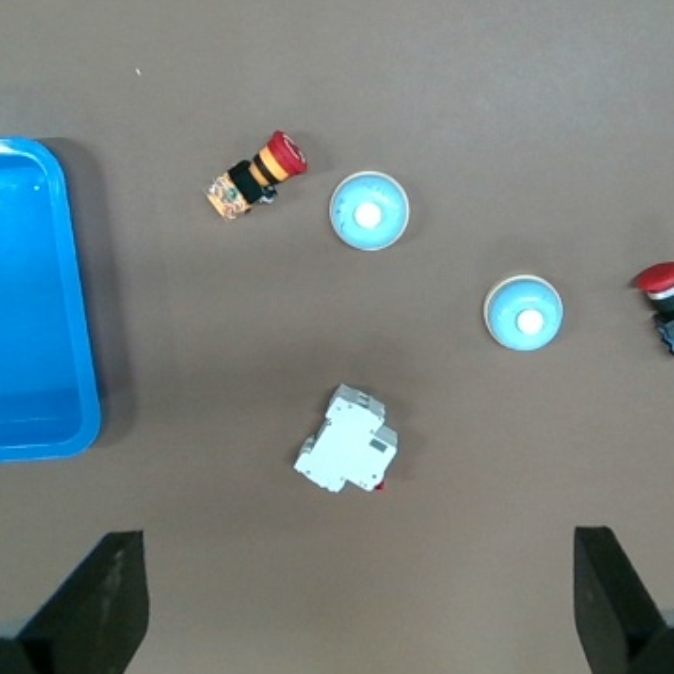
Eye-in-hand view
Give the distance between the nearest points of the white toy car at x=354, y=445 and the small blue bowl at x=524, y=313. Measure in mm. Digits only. 107
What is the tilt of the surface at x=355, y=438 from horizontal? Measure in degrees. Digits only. 2
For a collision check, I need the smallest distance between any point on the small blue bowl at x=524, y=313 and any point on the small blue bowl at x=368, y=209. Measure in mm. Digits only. 88
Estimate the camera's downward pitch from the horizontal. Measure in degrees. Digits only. 74
